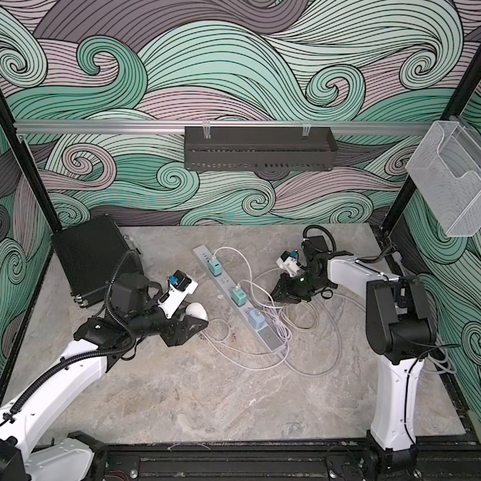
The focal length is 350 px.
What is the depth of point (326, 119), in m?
0.972
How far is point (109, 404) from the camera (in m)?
0.847
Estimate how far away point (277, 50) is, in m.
0.835
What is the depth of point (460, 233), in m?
0.821
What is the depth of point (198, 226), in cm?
125.9
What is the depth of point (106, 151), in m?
1.053
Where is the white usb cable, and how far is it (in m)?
(287, 345), 0.919 m
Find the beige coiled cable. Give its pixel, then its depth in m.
(283, 373), 0.899 m
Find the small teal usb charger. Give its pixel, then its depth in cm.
(216, 269), 103.5 cm
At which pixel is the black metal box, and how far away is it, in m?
(88, 245), 1.108 m
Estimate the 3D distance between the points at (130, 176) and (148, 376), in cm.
61.7
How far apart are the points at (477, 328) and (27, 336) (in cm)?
118.4
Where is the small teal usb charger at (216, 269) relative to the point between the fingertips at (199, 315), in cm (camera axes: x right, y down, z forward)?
4.3, -9.6, 24.9
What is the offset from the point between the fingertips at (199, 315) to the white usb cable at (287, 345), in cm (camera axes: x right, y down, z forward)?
23.0, 10.1, 13.4
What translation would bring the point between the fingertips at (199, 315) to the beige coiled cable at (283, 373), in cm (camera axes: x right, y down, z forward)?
21.4, 16.9, 11.4
